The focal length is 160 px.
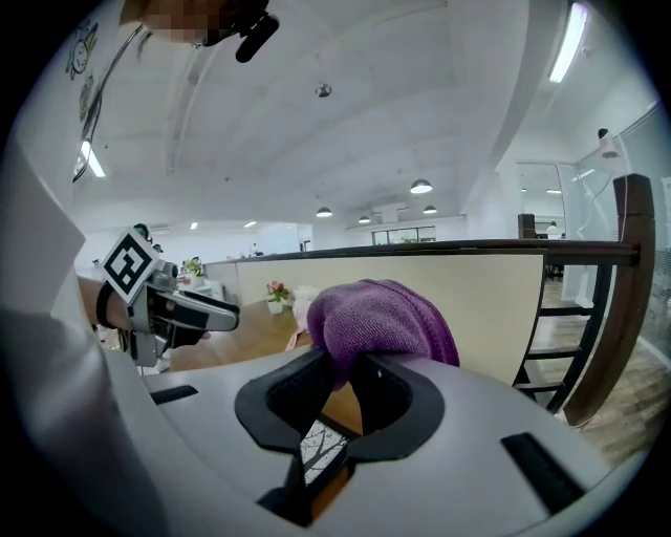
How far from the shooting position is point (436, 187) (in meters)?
4.471

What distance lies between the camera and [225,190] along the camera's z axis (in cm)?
352.0

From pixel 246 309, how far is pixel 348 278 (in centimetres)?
62.9

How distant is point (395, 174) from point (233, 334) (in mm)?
5235

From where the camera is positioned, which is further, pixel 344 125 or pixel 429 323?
pixel 344 125

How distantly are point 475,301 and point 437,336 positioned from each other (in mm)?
418

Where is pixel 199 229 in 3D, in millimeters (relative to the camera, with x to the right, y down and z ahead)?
(-4658, -1184, 3965)

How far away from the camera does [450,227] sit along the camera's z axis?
4776mm

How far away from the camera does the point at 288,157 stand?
131.63 inches

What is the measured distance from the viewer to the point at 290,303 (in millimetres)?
825

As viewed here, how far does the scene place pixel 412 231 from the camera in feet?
18.637

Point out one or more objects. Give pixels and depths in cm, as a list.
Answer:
- cloth (376, 316): 9.3 cm

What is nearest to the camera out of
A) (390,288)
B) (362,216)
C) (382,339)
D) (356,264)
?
(382,339)

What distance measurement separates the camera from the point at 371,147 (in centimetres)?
325.7

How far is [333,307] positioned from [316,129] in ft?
12.717

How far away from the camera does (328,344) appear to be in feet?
0.297

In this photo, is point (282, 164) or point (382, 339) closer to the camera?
point (382, 339)

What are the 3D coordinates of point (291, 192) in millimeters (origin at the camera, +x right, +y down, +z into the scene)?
(-1738, -2453, 4838)
